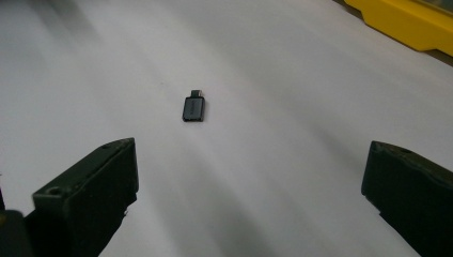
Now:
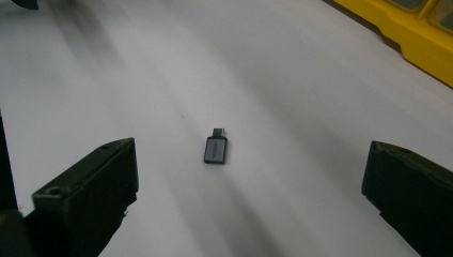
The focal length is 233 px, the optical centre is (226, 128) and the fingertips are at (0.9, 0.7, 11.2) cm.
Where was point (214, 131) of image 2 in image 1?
[192, 92]
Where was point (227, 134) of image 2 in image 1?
[204, 95]
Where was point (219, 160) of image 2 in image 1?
[197, 116]
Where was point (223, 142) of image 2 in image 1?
[201, 101]
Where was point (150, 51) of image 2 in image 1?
[128, 29]
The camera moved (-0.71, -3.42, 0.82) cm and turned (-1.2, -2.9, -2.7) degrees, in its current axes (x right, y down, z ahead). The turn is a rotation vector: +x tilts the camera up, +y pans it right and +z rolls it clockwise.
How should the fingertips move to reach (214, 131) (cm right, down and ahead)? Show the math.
In image 1: (192, 92)
Lens distortion: small
With the camera's turn undone = (192, 92) rotated by (1.2, 2.9, 2.7) degrees = (206, 86)
Disparity in y = 86 - 131 = -45 px
Pixels from centre = 86 - 128 = -42 px
Depth = (focal length · move down - pixels from centre · move ahead) / disparity = (233 · (-3.42) - (-42) · 0.82) / (-45) = (-796.86 - (-34.44)) / (-45) = -762.42 / (-45) = 16.9 cm
Right of the camera = (x - centre x) · depth / focal length = (214 - 226) · 16.9 / 233 = -0.9 cm
Down from the camera = (y - centre y) · depth / focal length = (131 - 128) · 16.9 / 233 = 0.2 cm
Offset = (right, down, depth) - fingertips = (-0.9, 0.2, 16.9) - (0.9, 0.7, 11.2) = (-1.8, -0.5, 5.7) cm
Is that point where the fingertips would close? no
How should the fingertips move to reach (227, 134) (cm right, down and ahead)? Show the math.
In image 1: (204, 95)
Lens distortion: small
With the camera's turn undone = (204, 95) rotated by (1.2, 2.9, 2.7) degrees = (217, 89)
Disparity in y = 89 - 134 = -45 px
Pixels from centre = 89 - 128 = -39 px
Depth = (focal length · move down - pixels from centre · move ahead) / disparity = (233 · (-3.42) - (-39) · 0.82) / (-45) = (-796.86 - (-31.98)) / (-45) = -764.88 / (-45) = 17.0 cm
Right of the camera = (x - centre x) · depth / focal length = (227 - 226) · 17.0 / 233 = 0.1 cm
Down from the camera = (y - centre y) · depth / focal length = (134 - 128) · 17.0 / 233 = 0.4 cm
Offset = (right, down, depth) - fingertips = (0.1, 0.4, 17.0) - (0.9, 0.7, 11.2) = (-0.8, -0.3, 5.8) cm
Is that point where the fingertips would close? no
